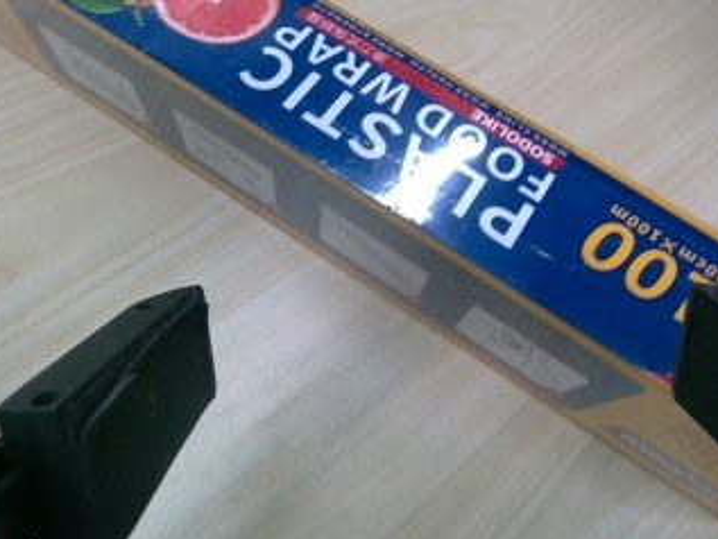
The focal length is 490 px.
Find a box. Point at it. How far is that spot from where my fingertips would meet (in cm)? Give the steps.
Where the fingertips would meet: at (436, 304), depth ≈ 11.4 cm
Box: at (506, 236), depth ≈ 12.2 cm
Forward = object depth − fingertip depth = 12.2 − 11.4 = 0.8 cm
Right of the fingertips ≈ 1.8 cm
Down from the fingertips ≈ -1.6 cm
Total distance = √(forward² + right² + down²) = √(0.8² + 1.8² + (-1.6)²) = 2.5 cm
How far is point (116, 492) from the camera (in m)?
0.063
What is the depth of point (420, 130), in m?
0.129
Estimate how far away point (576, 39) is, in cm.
23.8
